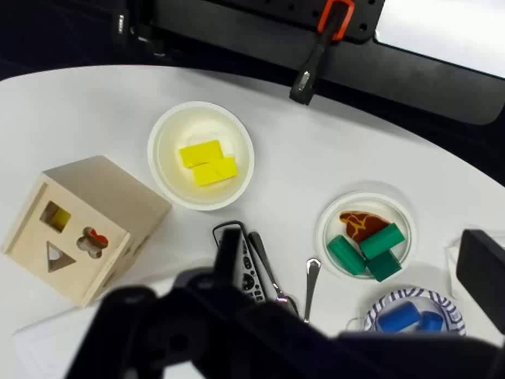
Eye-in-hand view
What's the actual width across the white bowl at (196, 122)? Tell me briefly.

The white bowl at (196, 122): about 15.2 centimeters.

Estimate how far from the lens the white bowl at (196, 122) is. Tell me briefly.

Somewhere near 59.3 centimeters.

Taking depth into account, what's the distance between the spoon at (313, 265) and the white bowl at (196, 122)? Tell me briefly.

About 28.5 centimeters.

